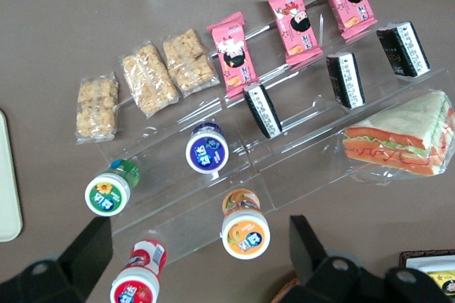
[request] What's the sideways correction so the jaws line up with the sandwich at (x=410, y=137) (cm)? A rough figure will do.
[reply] Right by 22 cm.
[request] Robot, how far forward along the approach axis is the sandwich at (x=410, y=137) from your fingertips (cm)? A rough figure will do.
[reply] 18 cm.
